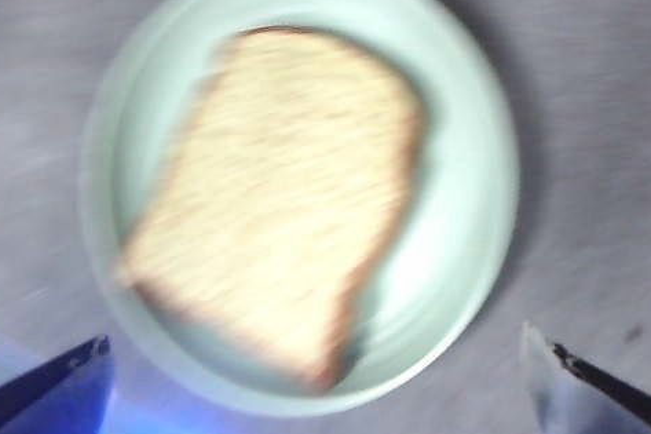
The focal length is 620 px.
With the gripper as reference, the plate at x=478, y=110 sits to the right.
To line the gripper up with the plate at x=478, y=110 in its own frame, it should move 6.0cm to the right and 2.9cm up.
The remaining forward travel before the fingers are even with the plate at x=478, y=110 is 12.6cm.
